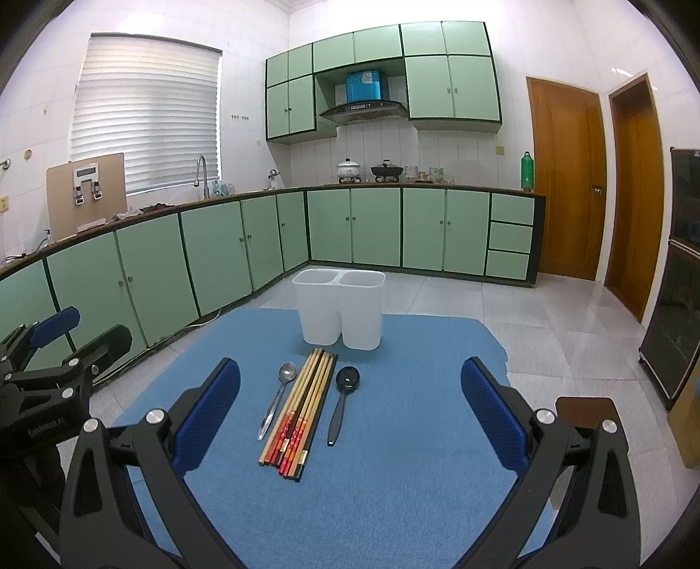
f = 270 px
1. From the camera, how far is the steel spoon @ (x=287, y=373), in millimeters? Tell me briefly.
From the viewpoint of this photo, the steel spoon @ (x=287, y=373) is 382 mm away.
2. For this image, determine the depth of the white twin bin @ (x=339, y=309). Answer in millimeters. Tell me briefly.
In this image, the depth of the white twin bin @ (x=339, y=309) is roughly 437 mm.
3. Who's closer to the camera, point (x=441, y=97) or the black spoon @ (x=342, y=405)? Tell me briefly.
Depth-wise, of point (x=441, y=97) and the black spoon @ (x=342, y=405), the nearer is the black spoon @ (x=342, y=405).
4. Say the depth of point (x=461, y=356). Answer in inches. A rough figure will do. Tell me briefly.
The estimated depth of point (x=461, y=356) from the camera is 16 in.
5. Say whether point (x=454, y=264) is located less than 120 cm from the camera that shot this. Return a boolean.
false
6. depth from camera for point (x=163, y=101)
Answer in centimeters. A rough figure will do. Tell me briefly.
The range from the camera to point (x=163, y=101) is 130 cm.
